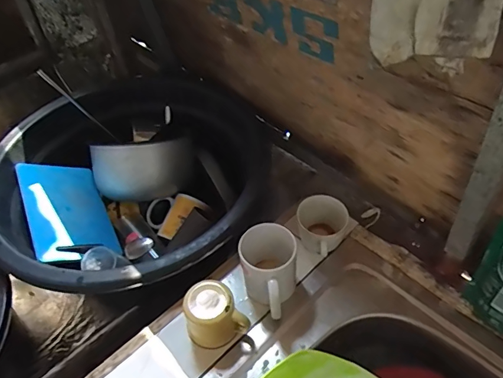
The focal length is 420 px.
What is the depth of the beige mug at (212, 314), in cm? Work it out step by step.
Edges: (192, 286), (228, 343)
True size ≈ 9.4 cm
Size in the image = √((228 − 192)² + (343 − 286)²) = 67 px
Depth = focal length × true size ÷ size in the image = 420 × 9.4 ÷ 67 = 58.9 cm
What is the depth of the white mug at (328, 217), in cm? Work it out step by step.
Edges: (323, 194), (323, 256)
True size ≈ 9.9 cm
Size in the image = 256 − 194 = 62 px
Depth = focal length × true size ÷ size in the image = 420 × 9.9 ÷ 62 = 67.1 cm
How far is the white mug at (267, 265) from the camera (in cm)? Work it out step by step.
Edges: (273, 222), (273, 319)
True size ≈ 14.1 cm
Size in the image = 319 − 222 = 97 px
Depth = focal length × true size ÷ size in the image = 420 × 14.1 ÷ 97 = 61.1 cm
